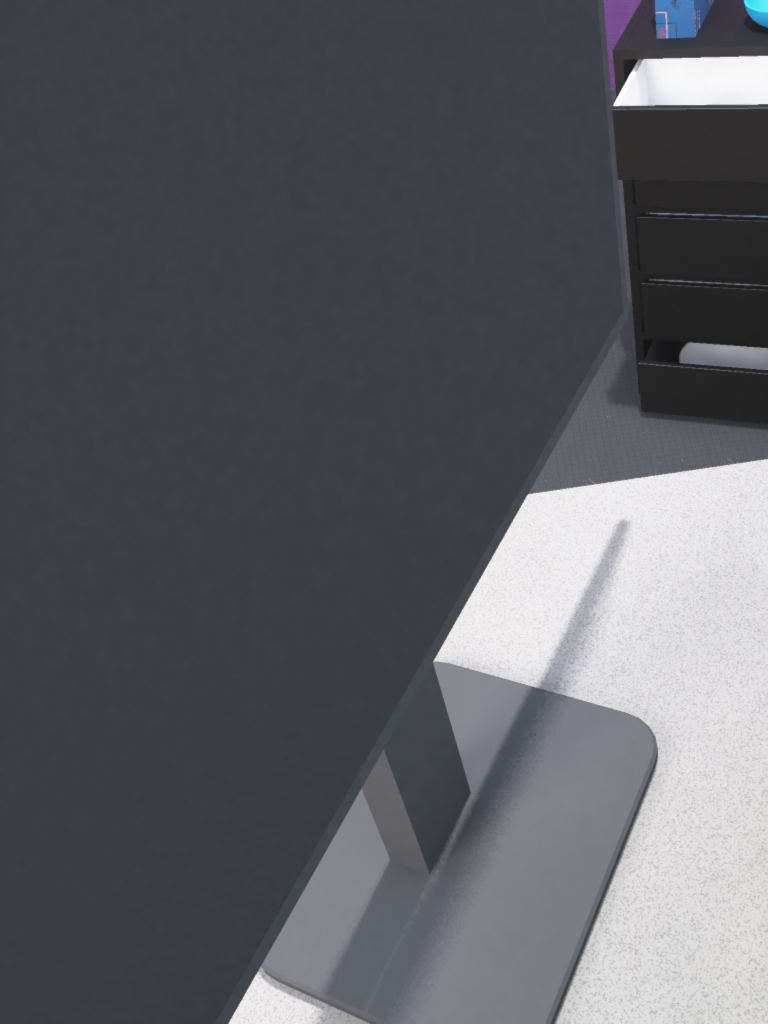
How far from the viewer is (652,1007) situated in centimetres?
57.7

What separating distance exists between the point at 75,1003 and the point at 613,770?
0.372 metres

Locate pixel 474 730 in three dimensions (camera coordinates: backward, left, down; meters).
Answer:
(-0.703, -0.055, 0.132)

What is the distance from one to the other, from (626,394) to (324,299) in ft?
6.487

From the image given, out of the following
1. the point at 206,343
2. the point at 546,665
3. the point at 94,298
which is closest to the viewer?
the point at 94,298

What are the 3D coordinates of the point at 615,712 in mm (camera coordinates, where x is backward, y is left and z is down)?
(-692, -137, 119)

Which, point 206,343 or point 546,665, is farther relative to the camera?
point 546,665

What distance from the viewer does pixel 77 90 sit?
29.9 cm

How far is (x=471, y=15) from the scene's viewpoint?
47.5 centimetres

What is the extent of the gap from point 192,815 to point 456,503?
0.685 feet

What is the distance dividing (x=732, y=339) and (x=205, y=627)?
189.8 cm

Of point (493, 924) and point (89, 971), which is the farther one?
point (493, 924)

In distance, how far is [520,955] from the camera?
0.599 metres

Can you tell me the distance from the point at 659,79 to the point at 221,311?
5.740 ft

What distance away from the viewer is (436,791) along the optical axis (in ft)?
2.059

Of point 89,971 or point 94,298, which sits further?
point 89,971

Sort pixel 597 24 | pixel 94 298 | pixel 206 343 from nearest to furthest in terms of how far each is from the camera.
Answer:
pixel 94 298, pixel 206 343, pixel 597 24

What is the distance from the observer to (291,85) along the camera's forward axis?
37.8 cm

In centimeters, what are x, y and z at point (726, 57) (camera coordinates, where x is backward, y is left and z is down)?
(-184.6, -54.2, -71.9)

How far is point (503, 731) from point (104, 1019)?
0.355 m

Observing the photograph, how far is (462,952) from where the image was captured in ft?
1.991

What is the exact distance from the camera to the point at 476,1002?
58.7 centimetres

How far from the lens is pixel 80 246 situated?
1.018 feet
